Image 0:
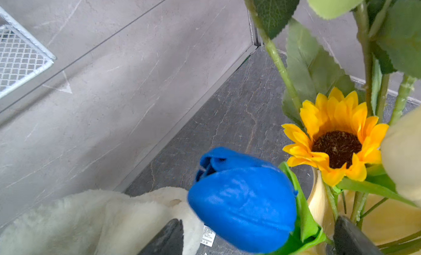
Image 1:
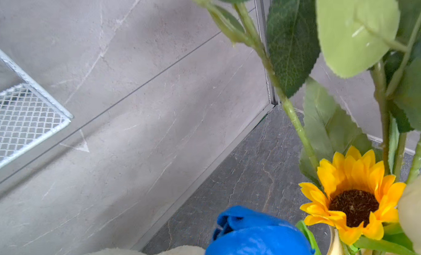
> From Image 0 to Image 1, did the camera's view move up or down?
Up.
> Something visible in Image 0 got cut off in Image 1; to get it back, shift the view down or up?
Down.
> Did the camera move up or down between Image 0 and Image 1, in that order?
Up.
